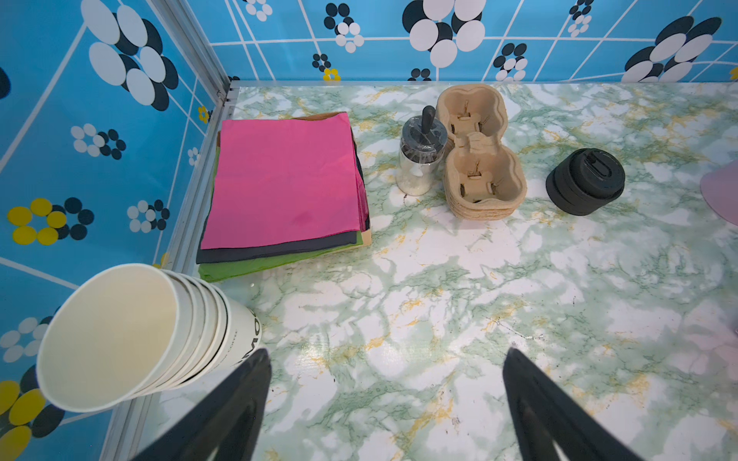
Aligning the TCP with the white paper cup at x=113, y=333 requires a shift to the left.
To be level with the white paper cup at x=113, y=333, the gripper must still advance 0.090m.
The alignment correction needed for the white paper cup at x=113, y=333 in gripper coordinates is 0.222m to the left and 0.091m down.
